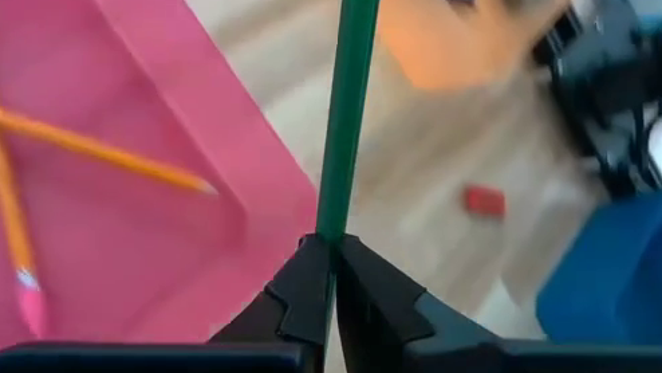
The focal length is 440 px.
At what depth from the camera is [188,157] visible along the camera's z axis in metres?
0.248

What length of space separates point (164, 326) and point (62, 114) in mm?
124

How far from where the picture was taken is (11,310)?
0.631 ft

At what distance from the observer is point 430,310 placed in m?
0.070

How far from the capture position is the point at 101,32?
232mm

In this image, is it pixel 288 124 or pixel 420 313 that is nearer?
pixel 420 313

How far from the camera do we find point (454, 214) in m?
0.360

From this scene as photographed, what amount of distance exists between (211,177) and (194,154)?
1.6 cm

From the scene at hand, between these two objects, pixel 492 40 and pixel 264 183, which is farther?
pixel 492 40

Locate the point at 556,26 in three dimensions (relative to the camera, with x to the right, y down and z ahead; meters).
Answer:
(0.235, -0.167, 0.467)

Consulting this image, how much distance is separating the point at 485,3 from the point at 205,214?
343mm

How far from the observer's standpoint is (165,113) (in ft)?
0.805

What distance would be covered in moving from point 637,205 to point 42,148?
1.606 ft

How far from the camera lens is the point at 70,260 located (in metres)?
0.209

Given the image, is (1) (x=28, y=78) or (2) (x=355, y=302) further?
(1) (x=28, y=78)

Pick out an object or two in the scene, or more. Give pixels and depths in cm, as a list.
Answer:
- dark green pencil [349,71]: 8.7 cm

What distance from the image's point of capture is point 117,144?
0.228 meters

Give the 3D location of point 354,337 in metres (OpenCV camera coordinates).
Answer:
(0.004, 0.029, 0.085)
